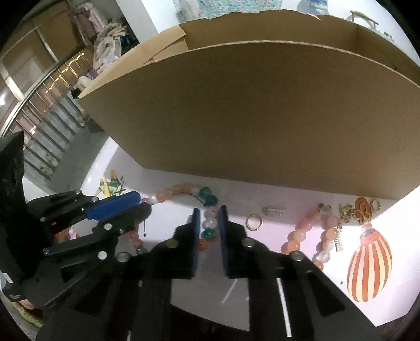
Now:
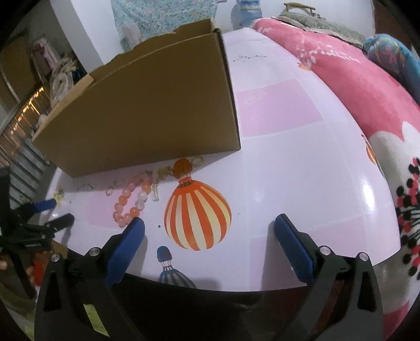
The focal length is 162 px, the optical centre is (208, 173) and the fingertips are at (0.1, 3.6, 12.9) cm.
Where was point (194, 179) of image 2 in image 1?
[374, 228]
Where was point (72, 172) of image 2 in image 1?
[145, 159]
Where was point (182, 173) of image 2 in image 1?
[365, 217]
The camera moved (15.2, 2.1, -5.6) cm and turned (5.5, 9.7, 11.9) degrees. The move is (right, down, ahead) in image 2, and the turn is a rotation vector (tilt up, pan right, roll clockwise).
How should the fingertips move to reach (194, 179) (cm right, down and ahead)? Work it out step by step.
Match in image 1: (374, 228)
Lens distortion: too large to triangulate
Depth: about 15.4 cm
Right of the camera = (x - centre x) * depth / focal length = (194 - 208) * 15.4 / 162 = -1.3 cm
Down from the camera = (y - centre y) * depth / focal length = (179 - 173) * 15.4 / 162 = 0.6 cm
Offset = (right, down, depth) - fingertips = (-1.3, 0.6, 15.4) - (0.1, 3.6, 12.9) = (-1.4, -3.0, 2.5) cm
Between the fingers? no
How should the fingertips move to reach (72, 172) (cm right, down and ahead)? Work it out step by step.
Match in image 1: (145, 159)
Lens distortion: too large to triangulate
Depth: about 20.2 cm
Right of the camera: about -23.0 cm
Down from the camera: about -0.2 cm
Offset = (right, down, depth) - fingertips = (-23.0, -0.2, 20.2) - (0.1, 3.6, 12.9) = (-23.1, -3.8, 7.3) cm
Between the fingers? no
